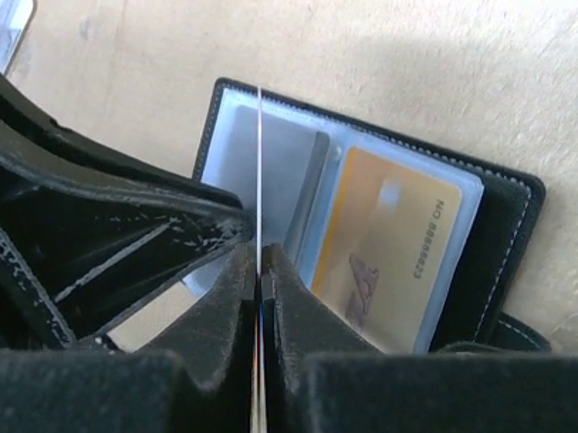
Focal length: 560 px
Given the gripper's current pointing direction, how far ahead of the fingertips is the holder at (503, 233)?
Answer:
1.2 cm
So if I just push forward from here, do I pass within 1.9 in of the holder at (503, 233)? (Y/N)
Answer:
N
